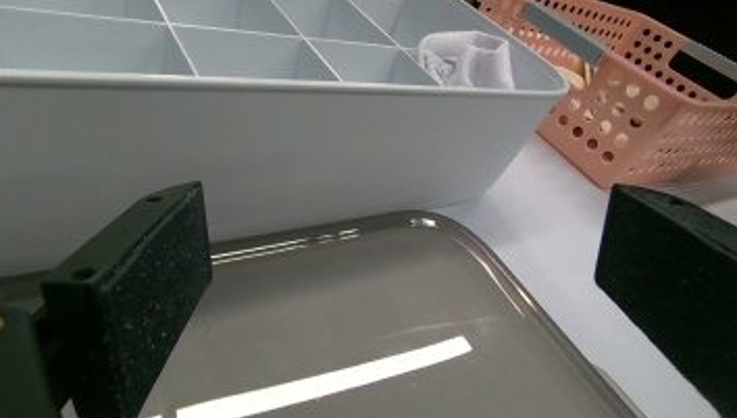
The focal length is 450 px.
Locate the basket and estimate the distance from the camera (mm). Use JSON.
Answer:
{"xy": [644, 113], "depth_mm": 303}

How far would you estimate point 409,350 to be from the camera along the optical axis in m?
0.170

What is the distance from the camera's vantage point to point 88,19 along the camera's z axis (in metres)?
0.161

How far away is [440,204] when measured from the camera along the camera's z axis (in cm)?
24.4

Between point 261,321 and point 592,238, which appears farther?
point 592,238

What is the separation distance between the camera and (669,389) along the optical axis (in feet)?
0.686

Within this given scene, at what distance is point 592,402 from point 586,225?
13.9cm

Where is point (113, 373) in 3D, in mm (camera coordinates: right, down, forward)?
(-37, 24, 64)

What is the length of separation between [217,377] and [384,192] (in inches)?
4.05

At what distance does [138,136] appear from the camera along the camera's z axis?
0.386 ft

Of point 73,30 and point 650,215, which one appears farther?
point 73,30

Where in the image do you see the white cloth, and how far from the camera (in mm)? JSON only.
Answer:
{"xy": [469, 59], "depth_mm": 246}

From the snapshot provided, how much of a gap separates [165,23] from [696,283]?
0.188 m

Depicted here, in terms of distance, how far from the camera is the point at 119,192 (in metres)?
0.129

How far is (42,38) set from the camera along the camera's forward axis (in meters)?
0.158

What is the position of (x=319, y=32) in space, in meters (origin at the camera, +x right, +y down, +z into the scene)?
(-0.034, -0.122, 0.306)

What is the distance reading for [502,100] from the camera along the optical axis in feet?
0.628

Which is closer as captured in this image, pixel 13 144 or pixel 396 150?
pixel 13 144

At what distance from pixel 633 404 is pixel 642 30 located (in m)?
0.512
